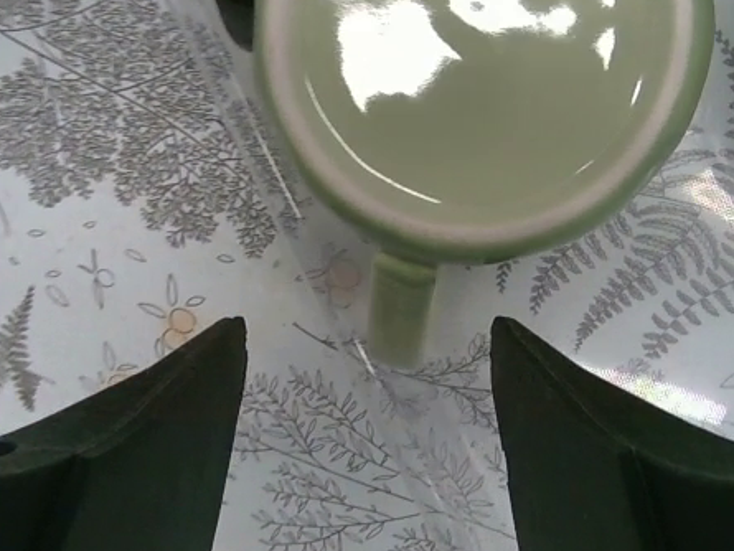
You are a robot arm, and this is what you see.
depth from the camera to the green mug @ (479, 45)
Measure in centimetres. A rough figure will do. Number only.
11
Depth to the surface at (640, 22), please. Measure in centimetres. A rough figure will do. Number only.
10
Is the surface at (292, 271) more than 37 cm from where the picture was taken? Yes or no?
No
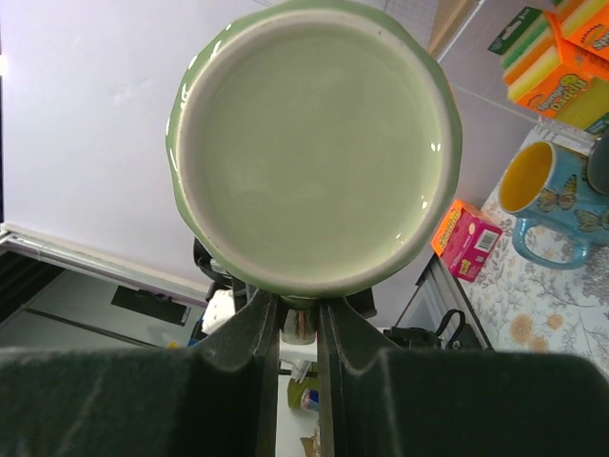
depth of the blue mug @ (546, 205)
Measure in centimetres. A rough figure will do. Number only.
38
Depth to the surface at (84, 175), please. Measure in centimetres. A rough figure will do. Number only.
78
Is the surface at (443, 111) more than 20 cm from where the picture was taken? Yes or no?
No
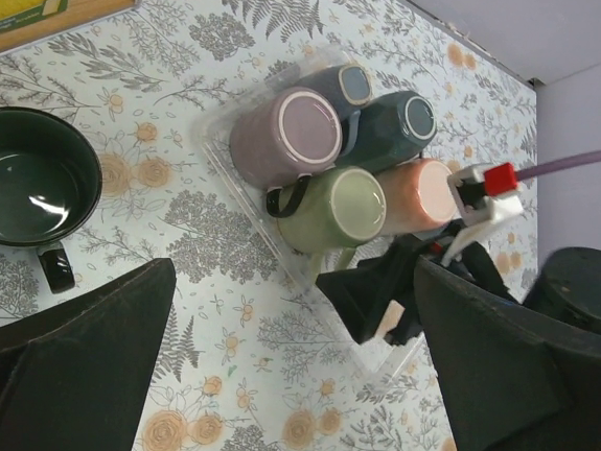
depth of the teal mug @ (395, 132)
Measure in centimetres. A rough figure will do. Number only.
43
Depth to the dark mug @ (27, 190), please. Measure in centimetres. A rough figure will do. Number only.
32
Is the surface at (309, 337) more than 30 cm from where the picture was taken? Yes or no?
Yes
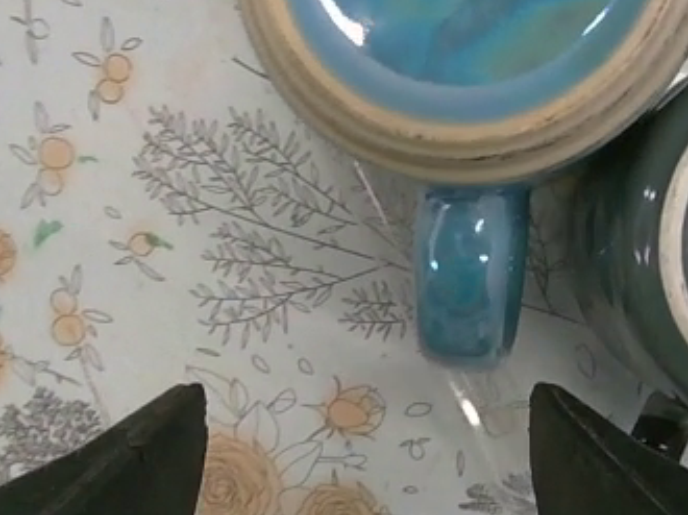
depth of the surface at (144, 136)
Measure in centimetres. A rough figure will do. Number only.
28
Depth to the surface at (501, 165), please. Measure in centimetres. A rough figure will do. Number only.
14
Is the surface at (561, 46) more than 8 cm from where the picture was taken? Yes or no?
Yes
